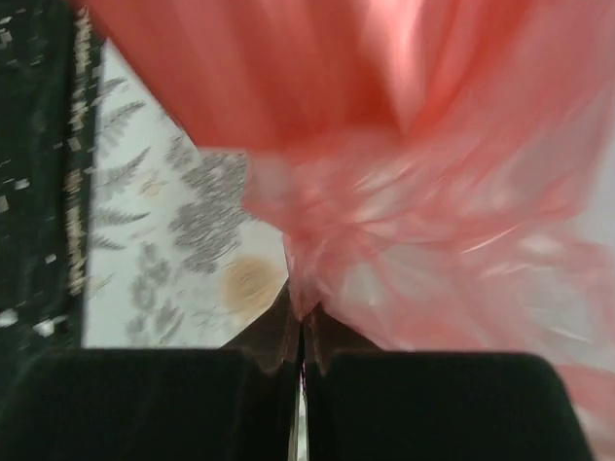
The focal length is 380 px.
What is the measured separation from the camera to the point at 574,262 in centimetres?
25.6

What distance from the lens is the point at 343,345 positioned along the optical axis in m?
0.082

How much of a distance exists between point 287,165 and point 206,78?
74 millimetres

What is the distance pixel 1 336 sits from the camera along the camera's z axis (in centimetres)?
25.6

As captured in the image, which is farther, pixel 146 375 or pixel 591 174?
pixel 591 174

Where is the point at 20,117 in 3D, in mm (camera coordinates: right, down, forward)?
(-190, -75, 251)

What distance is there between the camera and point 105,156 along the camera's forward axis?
25.0 centimetres

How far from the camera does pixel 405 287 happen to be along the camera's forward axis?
25.5 centimetres

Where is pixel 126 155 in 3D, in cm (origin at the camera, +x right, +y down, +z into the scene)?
(-11.9, -5.0, 25.1)

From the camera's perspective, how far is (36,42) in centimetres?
24.9

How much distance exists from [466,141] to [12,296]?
32.2 centimetres

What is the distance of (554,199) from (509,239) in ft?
0.130

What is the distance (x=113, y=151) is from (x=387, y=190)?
182 mm

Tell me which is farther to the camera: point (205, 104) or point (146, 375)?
point (205, 104)

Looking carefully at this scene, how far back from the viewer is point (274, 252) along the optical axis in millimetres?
259

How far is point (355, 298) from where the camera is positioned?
25.6 centimetres

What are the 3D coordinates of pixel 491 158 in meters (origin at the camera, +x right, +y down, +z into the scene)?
(0.121, -0.048, 0.251)

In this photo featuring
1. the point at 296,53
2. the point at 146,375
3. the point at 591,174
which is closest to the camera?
the point at 146,375

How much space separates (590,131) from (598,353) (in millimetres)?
150

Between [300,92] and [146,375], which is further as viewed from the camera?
[300,92]

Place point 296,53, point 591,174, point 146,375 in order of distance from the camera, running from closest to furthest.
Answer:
1. point 146,375
2. point 296,53
3. point 591,174

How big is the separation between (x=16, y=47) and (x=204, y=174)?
0.147 metres

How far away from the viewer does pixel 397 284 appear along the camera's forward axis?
0.255 m
